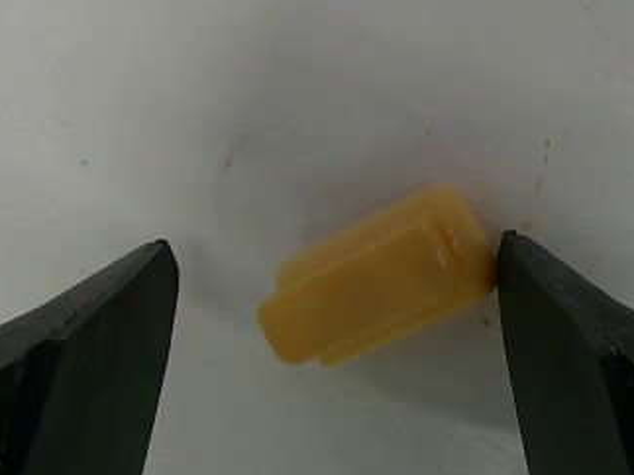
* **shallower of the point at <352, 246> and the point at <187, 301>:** the point at <352, 246>
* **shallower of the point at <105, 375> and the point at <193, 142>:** the point at <105, 375>
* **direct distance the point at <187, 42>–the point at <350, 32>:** 3.8 centimetres
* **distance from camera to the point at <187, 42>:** 16.8 centimetres
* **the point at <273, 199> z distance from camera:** 16.8 centimetres
